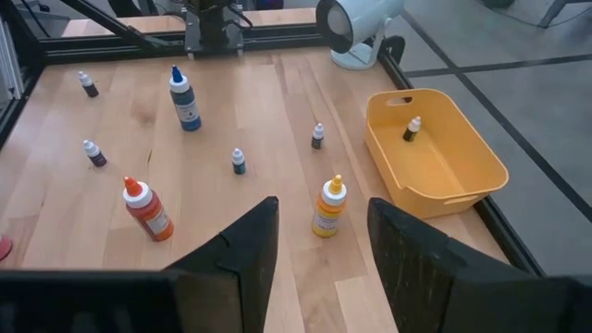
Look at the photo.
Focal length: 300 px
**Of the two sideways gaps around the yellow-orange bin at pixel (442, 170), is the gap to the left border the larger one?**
yes

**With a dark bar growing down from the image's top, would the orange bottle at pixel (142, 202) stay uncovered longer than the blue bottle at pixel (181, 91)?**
yes

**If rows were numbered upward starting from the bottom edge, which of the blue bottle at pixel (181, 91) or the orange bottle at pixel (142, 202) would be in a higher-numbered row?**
the blue bottle

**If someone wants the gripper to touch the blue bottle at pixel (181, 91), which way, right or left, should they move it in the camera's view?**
left

